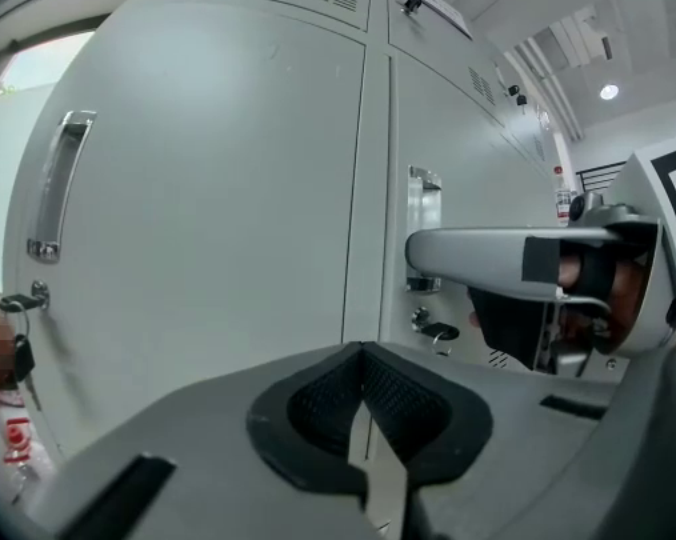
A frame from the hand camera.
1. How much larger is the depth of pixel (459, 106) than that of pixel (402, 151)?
33 mm.
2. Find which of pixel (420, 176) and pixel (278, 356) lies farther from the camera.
Pixel (420, 176).
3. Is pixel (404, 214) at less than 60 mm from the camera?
No.
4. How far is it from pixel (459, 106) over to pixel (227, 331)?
345 mm.
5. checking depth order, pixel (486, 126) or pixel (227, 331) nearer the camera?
Pixel (227, 331).
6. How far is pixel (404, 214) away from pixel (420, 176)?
43 mm.
